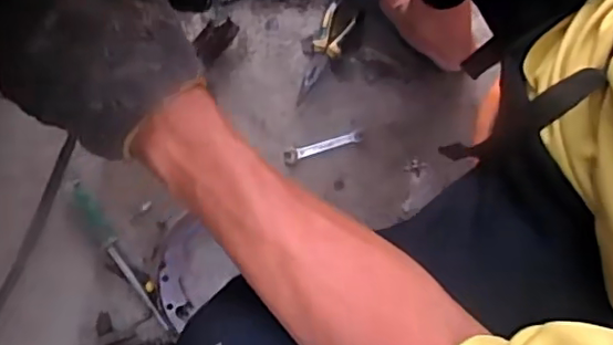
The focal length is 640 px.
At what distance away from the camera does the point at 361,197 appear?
910mm

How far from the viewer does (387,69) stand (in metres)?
0.921

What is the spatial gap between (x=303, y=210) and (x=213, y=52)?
57.3 cm

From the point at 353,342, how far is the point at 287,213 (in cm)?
8.3

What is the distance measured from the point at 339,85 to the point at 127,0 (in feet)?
1.773

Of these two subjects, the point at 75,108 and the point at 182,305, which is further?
the point at 182,305

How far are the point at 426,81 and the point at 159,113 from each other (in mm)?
584

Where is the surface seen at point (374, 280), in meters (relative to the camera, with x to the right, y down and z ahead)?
(0.040, 0.063, 0.381)

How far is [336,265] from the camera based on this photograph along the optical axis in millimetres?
378

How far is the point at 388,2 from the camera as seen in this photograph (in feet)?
2.907

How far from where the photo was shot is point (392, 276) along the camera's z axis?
15.27 inches

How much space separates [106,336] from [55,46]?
57.1 centimetres

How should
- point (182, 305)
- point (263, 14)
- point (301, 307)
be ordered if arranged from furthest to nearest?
point (263, 14) > point (182, 305) > point (301, 307)

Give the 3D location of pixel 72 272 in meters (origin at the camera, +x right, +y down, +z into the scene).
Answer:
(-0.314, 0.134, 0.860)

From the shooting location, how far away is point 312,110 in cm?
91.7

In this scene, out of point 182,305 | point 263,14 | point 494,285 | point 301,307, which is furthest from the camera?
point 263,14

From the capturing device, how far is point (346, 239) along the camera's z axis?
39.4 cm

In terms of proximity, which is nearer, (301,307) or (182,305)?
(301,307)

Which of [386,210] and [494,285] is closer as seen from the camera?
[494,285]

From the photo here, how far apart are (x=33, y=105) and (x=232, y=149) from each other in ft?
0.425

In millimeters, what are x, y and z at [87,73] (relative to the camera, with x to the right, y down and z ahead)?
(-135, -61, 391)

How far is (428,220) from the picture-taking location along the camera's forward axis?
0.529 meters

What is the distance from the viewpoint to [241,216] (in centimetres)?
38.9
